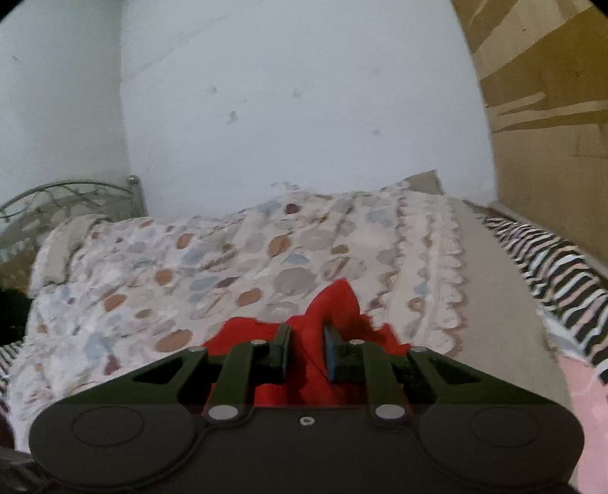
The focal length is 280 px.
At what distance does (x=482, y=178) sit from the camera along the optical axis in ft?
4.02

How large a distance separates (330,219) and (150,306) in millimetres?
454

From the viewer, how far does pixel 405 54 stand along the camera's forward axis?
1119mm

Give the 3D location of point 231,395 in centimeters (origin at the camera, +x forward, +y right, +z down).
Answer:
(6.3, -1.9, 3.3)

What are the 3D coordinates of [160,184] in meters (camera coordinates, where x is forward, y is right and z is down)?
(1.790, -1.058, -0.563)

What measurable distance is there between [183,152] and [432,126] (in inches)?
59.82

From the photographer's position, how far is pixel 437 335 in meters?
0.28

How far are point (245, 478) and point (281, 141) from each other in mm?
1610

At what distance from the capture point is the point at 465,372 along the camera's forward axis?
72 mm

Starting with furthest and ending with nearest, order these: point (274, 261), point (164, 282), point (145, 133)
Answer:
point (145, 133) > point (164, 282) > point (274, 261)

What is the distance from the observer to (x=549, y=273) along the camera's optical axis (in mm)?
364

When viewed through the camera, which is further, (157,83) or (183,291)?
(157,83)

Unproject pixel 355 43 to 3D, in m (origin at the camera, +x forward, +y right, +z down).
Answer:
(1.167, 0.256, -1.164)

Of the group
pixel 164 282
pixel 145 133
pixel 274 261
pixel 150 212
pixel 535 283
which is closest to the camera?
pixel 535 283

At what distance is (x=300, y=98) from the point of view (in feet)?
4.47

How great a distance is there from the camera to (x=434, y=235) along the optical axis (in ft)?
1.68

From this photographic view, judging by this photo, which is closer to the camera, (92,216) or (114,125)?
(92,216)

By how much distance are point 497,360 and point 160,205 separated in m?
2.12

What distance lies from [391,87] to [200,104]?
115.7 cm

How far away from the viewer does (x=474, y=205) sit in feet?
4.04

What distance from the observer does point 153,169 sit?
1.76 meters

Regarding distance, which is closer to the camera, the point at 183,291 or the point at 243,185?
the point at 183,291

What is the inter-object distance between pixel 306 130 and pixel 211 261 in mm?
1060
